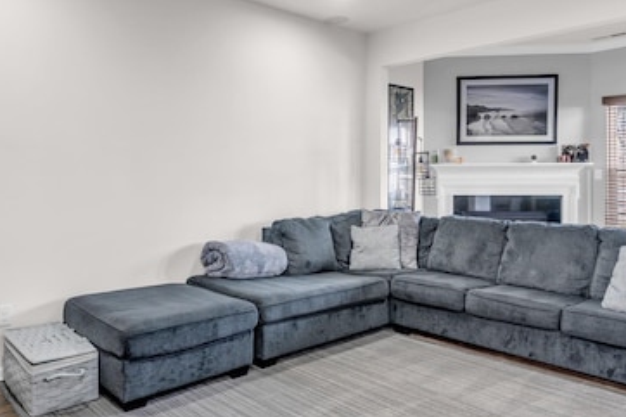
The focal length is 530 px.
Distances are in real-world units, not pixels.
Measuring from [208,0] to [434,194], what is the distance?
12.3ft

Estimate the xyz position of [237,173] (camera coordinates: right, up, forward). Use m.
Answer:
(-0.64, 0.29, 4.32)

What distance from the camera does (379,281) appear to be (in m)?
4.23

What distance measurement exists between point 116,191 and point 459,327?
262 cm

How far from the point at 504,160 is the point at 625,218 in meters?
1.41

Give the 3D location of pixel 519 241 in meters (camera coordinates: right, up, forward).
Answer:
(1.53, -0.24, 4.33)

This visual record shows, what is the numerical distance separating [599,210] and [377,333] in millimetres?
3828

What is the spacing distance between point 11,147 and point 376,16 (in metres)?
3.48

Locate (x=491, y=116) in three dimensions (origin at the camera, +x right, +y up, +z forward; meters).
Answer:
(2.11, 1.12, 6.75)

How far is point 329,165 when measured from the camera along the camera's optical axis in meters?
5.22

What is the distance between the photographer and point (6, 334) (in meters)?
2.79

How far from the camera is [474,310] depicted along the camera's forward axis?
3.92 m

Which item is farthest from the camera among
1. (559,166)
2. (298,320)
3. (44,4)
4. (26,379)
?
(559,166)

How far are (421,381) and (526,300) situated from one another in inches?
37.7

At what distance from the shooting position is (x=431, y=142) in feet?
22.2

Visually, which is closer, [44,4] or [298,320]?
[44,4]

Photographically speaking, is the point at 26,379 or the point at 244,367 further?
the point at 244,367

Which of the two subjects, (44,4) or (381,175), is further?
(381,175)

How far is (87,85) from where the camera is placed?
3221 millimetres

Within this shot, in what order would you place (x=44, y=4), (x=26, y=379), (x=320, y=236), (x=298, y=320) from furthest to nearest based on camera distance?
(x=320, y=236)
(x=298, y=320)
(x=44, y=4)
(x=26, y=379)

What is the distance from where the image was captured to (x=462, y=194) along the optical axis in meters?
6.64

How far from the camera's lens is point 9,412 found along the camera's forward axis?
2.56m

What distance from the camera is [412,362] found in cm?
366
